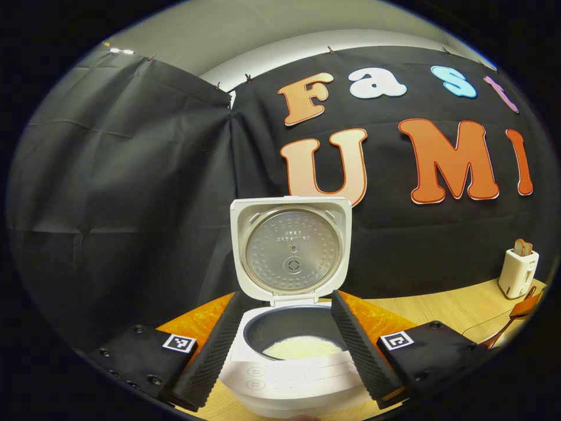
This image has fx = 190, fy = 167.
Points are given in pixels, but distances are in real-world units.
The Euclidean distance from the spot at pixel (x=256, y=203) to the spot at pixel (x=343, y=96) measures 63.0 cm.
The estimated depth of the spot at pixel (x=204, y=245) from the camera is 70.8 cm.
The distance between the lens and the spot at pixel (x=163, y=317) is 48.2 cm.
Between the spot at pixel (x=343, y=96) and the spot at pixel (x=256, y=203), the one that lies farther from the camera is the spot at pixel (x=343, y=96).
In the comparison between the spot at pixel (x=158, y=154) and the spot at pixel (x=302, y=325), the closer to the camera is the spot at pixel (x=302, y=325).
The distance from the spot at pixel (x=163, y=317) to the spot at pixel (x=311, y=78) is 131.8 cm.
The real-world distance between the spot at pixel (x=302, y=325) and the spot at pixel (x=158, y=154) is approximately 79.8 cm.
